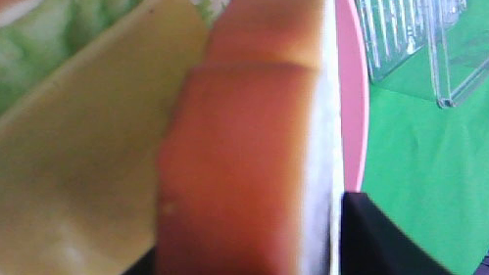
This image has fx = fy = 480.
From the gripper's perspective, how far above or below its aim is the cheese at column 75, row 153? Report lengths in centimeters. Answer: Approximately 1.7 cm up.
Estimate how much forward motion is left before the fingertips draw level with the cheese at column 75, row 153. Report lengths in centimeters. Answer: 0.8 cm forward.
Does the cheese at column 75, row 153 lie left or right of the jaws? Answer: Left, as far as I can tell.
